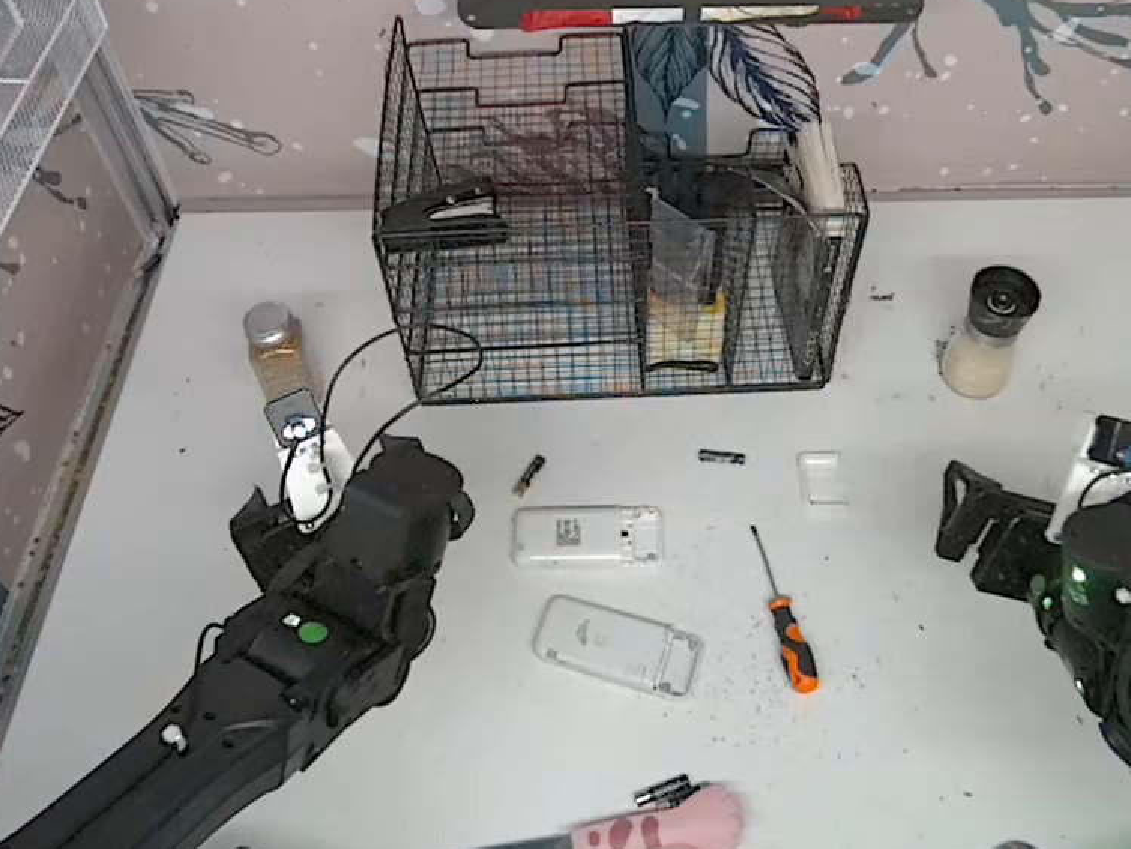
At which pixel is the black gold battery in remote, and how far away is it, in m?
(670, 792), 0.824 m
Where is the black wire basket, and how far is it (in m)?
(515, 235), 0.890 m
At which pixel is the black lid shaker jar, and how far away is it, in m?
(1001, 301), 0.992 m
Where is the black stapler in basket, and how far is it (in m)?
(446, 218), 0.902 m
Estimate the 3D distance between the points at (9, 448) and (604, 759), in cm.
61.0
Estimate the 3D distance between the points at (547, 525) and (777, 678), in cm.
23.2
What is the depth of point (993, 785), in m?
0.841
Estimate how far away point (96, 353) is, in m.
1.167
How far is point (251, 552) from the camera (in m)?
0.738
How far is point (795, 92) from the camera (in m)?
1.190
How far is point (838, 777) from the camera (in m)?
0.842
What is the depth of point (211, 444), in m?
1.039
